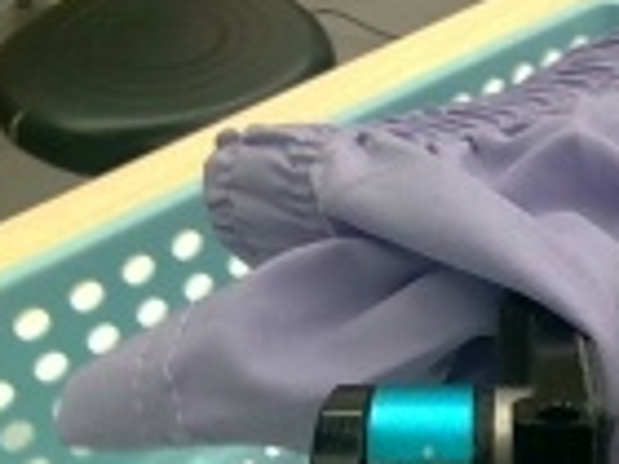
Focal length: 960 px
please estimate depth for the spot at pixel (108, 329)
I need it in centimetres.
27.8 cm

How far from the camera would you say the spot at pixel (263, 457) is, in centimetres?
30.8 cm

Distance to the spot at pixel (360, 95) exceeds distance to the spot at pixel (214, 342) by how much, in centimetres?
37.5 cm

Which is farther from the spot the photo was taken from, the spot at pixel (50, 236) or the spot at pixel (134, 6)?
the spot at pixel (134, 6)

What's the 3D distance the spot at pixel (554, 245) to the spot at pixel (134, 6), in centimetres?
98.3 cm

